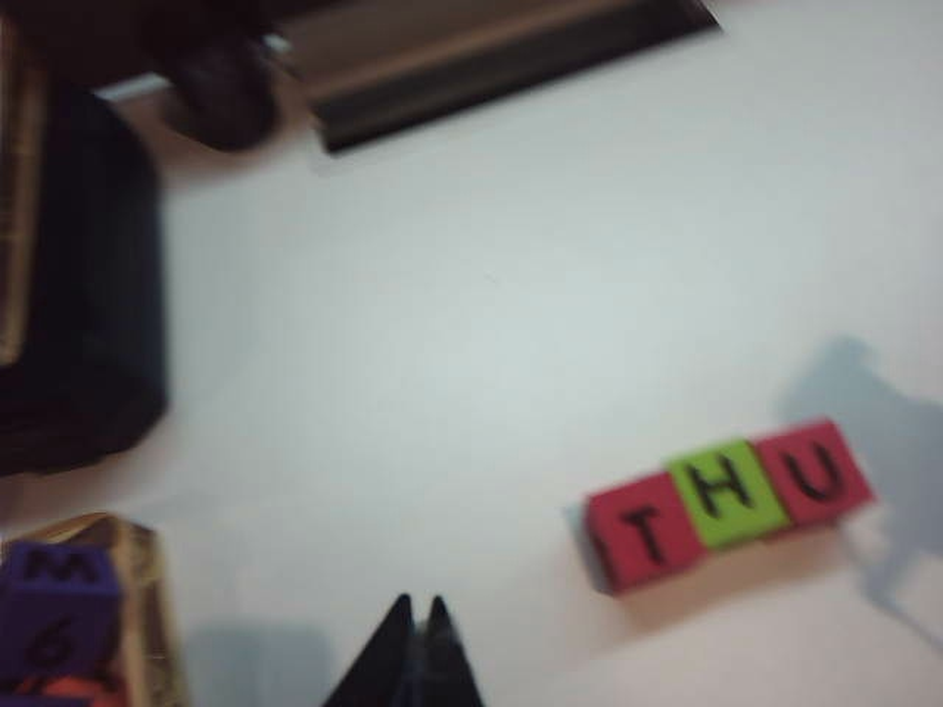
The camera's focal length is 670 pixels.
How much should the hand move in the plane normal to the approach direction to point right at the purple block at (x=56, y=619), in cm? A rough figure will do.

21 centimetres left and 21 centimetres down

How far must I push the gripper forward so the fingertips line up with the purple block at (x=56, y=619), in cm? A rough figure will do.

17 centimetres

